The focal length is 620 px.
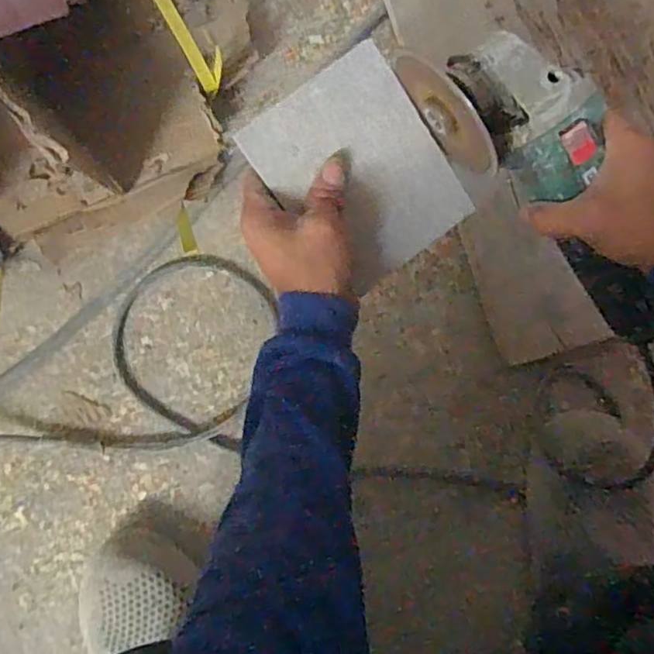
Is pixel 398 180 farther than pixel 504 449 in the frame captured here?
No

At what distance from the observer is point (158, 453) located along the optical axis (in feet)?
1.951

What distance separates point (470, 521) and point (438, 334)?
164 millimetres

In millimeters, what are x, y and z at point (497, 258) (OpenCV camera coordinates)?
(158, -68, 589)

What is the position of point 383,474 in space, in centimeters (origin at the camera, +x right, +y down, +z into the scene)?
(4.9, 12.9, 59.6)

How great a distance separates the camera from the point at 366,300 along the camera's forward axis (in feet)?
1.982

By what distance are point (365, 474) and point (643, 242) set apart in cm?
31.7

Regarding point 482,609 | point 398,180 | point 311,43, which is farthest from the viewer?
point 311,43

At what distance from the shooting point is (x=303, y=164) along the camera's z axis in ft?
1.348

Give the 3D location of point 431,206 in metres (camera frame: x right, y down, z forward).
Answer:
(0.074, -0.089, 0.444)

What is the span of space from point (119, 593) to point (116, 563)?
0.073ft

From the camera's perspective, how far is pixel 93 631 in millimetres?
561

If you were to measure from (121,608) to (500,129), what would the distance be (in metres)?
0.482

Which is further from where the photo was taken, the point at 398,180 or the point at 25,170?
the point at 25,170

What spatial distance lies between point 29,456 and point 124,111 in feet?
1.101

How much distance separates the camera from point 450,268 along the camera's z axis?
59.9 cm

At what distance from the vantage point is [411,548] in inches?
22.80

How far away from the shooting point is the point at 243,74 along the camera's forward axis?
0.585 metres

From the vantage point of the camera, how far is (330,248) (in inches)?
15.11

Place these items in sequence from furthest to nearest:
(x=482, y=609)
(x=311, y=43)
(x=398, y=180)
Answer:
(x=311, y=43)
(x=482, y=609)
(x=398, y=180)

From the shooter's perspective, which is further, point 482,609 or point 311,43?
point 311,43

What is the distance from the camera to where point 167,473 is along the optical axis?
0.596m
